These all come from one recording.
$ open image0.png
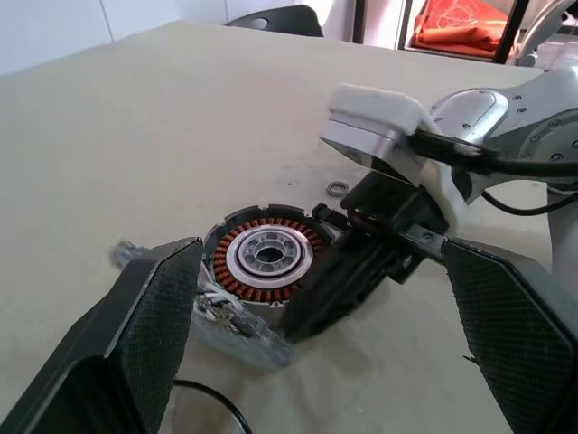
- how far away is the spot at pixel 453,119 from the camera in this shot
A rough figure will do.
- about 21 cm
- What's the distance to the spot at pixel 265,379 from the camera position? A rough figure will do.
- about 19 cm
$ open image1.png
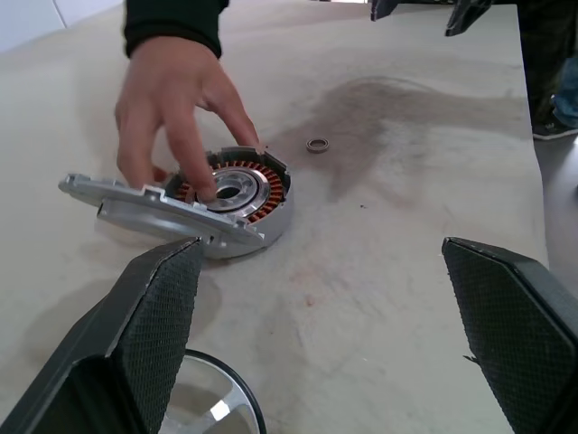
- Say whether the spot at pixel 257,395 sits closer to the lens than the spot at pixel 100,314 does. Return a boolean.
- false
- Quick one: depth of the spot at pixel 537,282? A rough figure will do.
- about 7 cm
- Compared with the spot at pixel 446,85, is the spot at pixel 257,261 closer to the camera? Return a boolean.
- true
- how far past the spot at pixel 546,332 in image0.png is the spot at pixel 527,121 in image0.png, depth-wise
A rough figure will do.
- about 14 cm
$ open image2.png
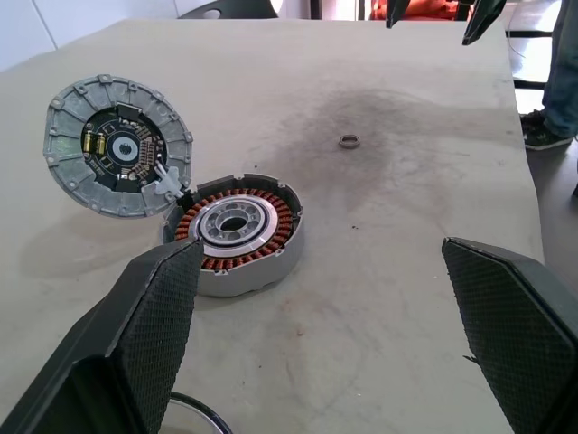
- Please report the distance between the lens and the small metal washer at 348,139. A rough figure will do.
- about 33 cm
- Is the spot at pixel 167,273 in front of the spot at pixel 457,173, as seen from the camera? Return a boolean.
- true
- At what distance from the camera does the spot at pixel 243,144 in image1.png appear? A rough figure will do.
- about 25 cm
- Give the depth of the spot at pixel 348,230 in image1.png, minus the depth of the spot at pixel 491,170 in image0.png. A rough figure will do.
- 11 cm
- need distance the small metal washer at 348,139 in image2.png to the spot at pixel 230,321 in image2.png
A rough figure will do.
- about 21 cm
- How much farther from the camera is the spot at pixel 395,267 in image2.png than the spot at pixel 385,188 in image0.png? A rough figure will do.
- 3 cm
